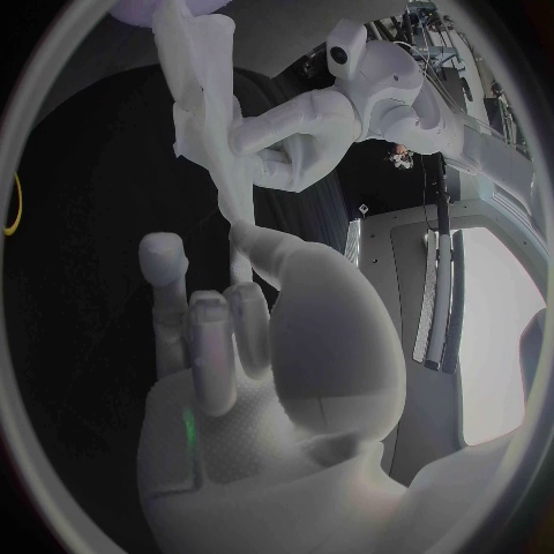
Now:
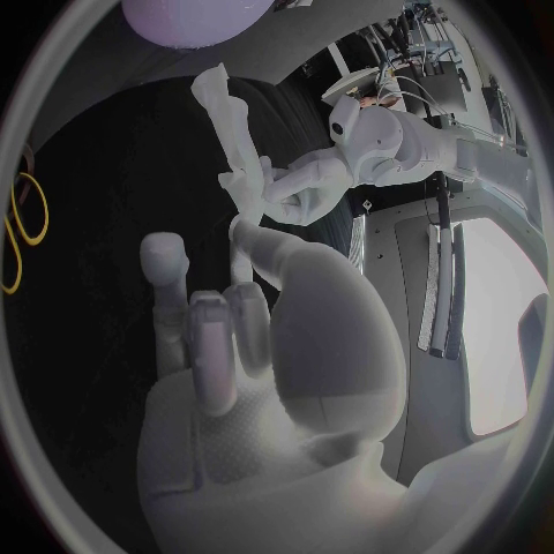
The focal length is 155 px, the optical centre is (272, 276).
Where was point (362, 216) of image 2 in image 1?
[358, 220]
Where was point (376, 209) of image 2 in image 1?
[373, 213]
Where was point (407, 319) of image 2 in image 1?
[402, 326]
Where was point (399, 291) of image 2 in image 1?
[394, 297]
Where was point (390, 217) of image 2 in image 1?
[386, 223]
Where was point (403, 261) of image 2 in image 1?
[398, 267]
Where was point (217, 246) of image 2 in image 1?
[202, 236]
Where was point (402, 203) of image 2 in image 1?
[398, 210]
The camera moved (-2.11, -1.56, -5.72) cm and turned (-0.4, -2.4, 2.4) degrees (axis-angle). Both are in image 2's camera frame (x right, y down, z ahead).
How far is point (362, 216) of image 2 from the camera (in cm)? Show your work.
Match in image 1: (358, 220)
Lens distortion: too large to triangulate
Depth by eye ≈ 246.0 cm
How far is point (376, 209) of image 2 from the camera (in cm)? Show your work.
Match in image 1: (373, 213)
Lens distortion: too large to triangulate
Depth by eye ≈ 227.9 cm
